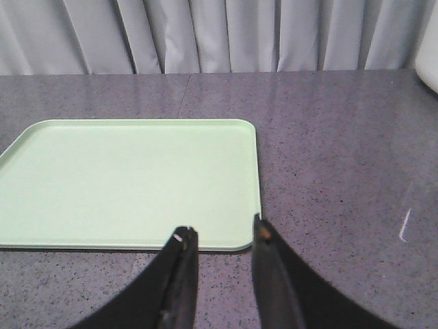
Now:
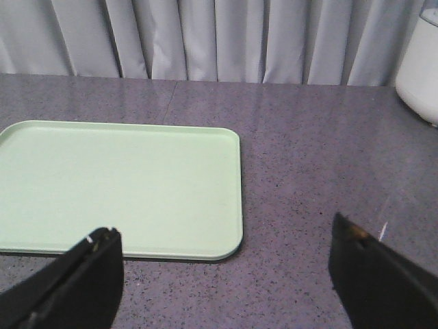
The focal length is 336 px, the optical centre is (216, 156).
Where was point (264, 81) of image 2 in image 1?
[278, 70]
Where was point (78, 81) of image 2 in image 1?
[93, 80]
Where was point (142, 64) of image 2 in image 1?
[154, 59]
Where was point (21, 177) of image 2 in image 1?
[43, 176]
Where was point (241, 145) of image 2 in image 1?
[257, 136]
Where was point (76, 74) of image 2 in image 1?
[91, 72]
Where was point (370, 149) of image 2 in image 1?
[391, 133]
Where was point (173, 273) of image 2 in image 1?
hidden
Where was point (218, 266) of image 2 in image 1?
[239, 256]
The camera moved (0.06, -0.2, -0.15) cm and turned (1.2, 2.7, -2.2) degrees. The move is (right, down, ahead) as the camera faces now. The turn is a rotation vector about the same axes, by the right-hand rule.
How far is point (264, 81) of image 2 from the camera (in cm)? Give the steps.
Match in image 1: (278, 70)
Lens distortion: small
Corrected for the turn = (278, 70) rotated by (-1.2, -2.7, 2.2) degrees = (265, 80)
Parallax in x = 265 - 264 = 1 px, too small to triangulate
Estimated depth ≈ 74.5 cm
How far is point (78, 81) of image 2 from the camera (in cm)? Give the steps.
Match in image 1: (93, 80)
Lens distortion: small
Corrected for the turn = (93, 80) rotated by (-1.2, -2.7, 2.2) degrees = (78, 81)
Parallax in x = 78 - 78 = 0 px, too small to triangulate
Estimated depth ≈ 72.7 cm
